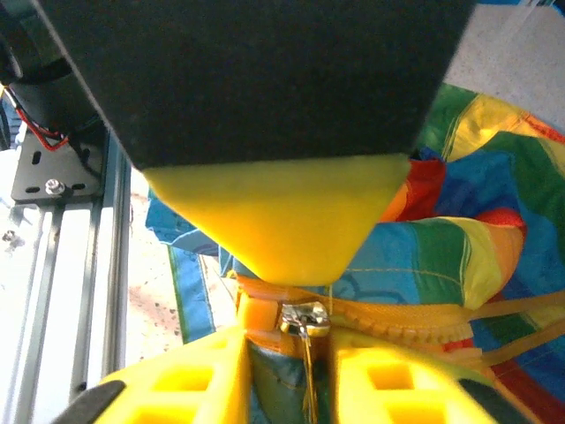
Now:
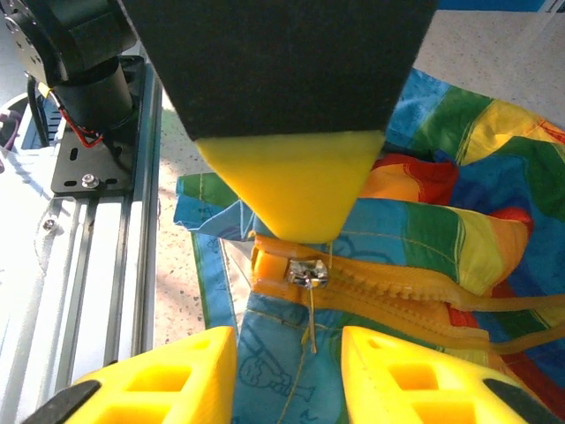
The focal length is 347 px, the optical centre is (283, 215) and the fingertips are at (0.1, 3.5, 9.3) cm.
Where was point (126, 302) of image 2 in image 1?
[96, 317]
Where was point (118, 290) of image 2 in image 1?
[88, 303]
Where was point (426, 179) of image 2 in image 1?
[414, 179]
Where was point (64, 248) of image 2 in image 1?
[26, 261]
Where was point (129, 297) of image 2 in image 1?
[99, 311]
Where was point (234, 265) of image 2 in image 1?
[213, 273]
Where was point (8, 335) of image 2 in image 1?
out of view
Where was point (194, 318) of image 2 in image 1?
[171, 332]
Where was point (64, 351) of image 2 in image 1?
[27, 368]
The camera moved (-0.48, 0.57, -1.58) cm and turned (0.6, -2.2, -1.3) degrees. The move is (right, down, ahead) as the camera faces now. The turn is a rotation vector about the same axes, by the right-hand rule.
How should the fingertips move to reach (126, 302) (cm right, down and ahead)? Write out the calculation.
Match in image 1: (96, 317)
Lens distortion: small
Corrected for the turn = (96, 317) rotated by (-0.6, 2.2, 1.3) degrees = (110, 315)
Disparity in x = 110 - 126 = -16 px
Pixels from centre = 110 - 283 = -173 px
Depth = (focal length × move right - pixels from centre × move ahead) / disparity = (347 × (-0.48) - (-173) × (-1.58)) / (-16) = (-166.56 - 273.34) / (-16) = -439.9 / (-16) = 27.5 cm
Right of the camera ≈ -12.6 cm
Down from the camera ≈ 7.0 cm
Offset = (right, down, depth) - fingertips = (-12.6, 7.0, 27.5) - (0.1, 3.5, 9.3) = (-12.7, 3.5, 18.2) cm
Would closing now pinch that exact spot? no
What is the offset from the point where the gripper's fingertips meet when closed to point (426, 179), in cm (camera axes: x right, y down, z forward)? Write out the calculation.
Match in image 1: (414, 179)
Lens distortion: small
Corrected for the turn = (414, 179) rotated by (-0.6, 2.2, 1.3) degrees = (430, 185)
Disparity in y = 185 - 179 = 6 px, too small to triangulate
Depth by eye ≈ 31.7 cm
Right of the camera = (x - centre x) × depth / focal length = (426 - 283) × 31.7 / 347 = 13.1 cm
Down from the camera = (y - centre y) × depth / focal length = (179 - 215) × 31.7 / 347 = -3.3 cm
Offset = (right, down, depth) - fingertips = (13.1, -3.3, 31.7) - (0.1, 3.5, 9.3) = (13.0, -6.8, 22.4) cm
Would closing now pinch that exact spot? no
